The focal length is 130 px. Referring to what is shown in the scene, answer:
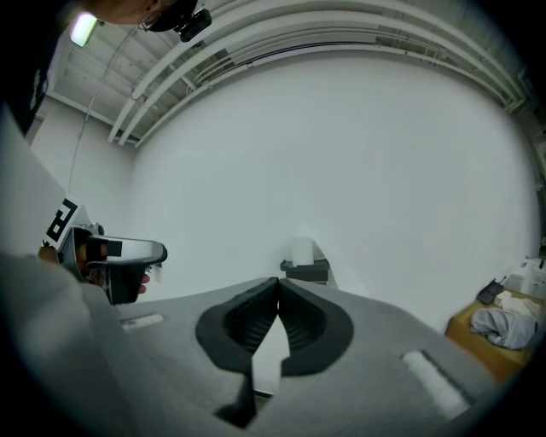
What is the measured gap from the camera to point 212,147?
739mm

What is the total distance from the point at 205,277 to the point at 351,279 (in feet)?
2.392

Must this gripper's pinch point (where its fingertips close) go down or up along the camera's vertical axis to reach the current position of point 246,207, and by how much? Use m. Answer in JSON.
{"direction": "up", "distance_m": 0.093}

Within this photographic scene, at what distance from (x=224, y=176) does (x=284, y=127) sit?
1.359ft

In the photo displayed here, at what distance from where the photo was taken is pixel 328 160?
20.14 inches

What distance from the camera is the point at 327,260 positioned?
0.438 meters

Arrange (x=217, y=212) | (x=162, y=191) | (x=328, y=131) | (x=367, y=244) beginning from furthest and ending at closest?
(x=162, y=191) > (x=217, y=212) > (x=328, y=131) > (x=367, y=244)

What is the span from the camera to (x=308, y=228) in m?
0.507

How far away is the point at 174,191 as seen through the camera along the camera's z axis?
2.661ft

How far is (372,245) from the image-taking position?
42.3 cm

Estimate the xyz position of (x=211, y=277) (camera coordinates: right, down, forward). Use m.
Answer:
(-0.345, 0.337, 0.625)

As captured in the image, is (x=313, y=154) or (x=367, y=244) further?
(x=313, y=154)

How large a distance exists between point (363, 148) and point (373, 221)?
12.90 inches

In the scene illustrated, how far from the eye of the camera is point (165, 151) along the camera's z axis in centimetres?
97.6

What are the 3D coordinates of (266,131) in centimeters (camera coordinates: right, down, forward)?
(-4.2, -46.5, 62.6)

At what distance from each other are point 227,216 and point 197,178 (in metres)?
0.367

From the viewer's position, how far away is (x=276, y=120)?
61.7 cm

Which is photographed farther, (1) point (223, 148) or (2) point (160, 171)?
(2) point (160, 171)

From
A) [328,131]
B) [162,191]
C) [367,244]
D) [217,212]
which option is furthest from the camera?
[162,191]

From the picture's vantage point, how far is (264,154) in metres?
0.610

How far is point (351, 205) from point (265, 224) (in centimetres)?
36.8

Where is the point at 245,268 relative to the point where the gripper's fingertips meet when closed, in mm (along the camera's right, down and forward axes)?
(-129, 191, 464)

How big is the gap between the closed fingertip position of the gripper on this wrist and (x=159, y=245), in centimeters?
14.1

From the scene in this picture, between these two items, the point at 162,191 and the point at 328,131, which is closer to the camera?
the point at 328,131

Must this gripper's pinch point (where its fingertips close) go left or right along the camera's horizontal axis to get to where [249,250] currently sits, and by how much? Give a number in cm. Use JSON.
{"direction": "left", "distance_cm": 10.7}

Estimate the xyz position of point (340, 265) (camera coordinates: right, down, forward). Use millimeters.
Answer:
(259, 193, 452)

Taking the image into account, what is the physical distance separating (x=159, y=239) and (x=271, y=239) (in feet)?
3.105
